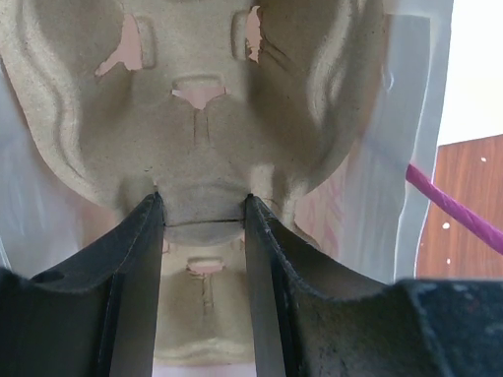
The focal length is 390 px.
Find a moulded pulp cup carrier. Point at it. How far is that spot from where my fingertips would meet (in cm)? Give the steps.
Where the fingertips would meet: at (204, 193), depth ≈ 14.9 cm
Moulded pulp cup carrier: at (191, 52), depth ≈ 14.7 cm
Forward = object depth − fingertip depth = 14.7 − 14.9 = -0.2 cm
Right of the fingertips ≈ -0.5 cm
Down from the fingertips ≈ -5.4 cm
Total distance = √(forward² + right² + down²) = √((-0.2)² + (-0.5)² + (-5.4)²) = 5.4 cm
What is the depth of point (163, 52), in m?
0.147
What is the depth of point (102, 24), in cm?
12.9
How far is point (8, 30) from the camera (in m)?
0.102
